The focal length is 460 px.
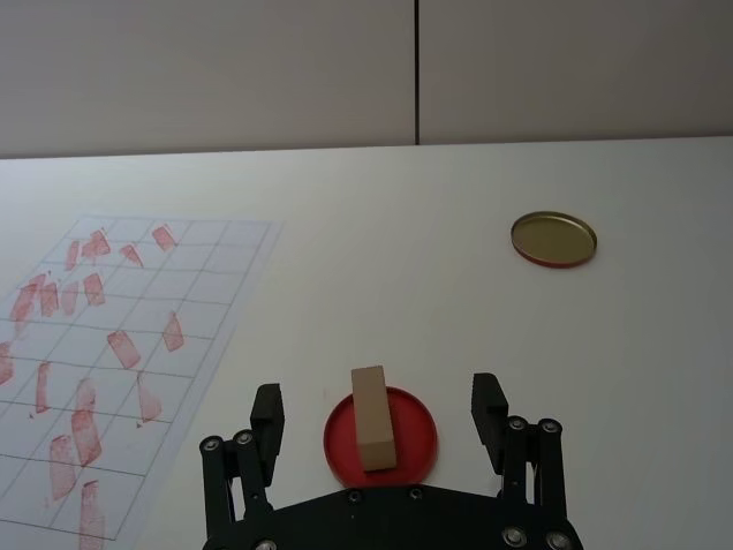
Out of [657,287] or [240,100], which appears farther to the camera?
[240,100]

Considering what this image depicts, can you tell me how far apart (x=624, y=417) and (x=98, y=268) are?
408 millimetres

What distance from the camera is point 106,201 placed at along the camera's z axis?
17.74 inches

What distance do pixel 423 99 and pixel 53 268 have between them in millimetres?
375

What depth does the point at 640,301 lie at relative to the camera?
32.4 centimetres

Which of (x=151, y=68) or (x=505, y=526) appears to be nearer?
(x=505, y=526)

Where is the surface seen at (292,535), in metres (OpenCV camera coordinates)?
(-0.017, 0.060, 0.103)

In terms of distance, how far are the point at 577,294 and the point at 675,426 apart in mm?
106

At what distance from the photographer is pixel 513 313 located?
0.325m

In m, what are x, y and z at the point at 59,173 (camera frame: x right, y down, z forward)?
(-0.338, -0.112, 0.494)

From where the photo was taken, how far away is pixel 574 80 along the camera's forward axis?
43.1 centimetres

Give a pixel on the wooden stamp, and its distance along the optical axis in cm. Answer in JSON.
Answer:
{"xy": [372, 420], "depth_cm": 23.3}

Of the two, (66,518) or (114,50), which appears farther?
(114,50)

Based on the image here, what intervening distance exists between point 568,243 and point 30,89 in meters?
0.555

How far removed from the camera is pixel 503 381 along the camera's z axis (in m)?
0.287

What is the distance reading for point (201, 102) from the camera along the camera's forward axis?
18.58 inches

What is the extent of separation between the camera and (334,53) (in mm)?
428

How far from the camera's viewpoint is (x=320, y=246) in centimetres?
38.7
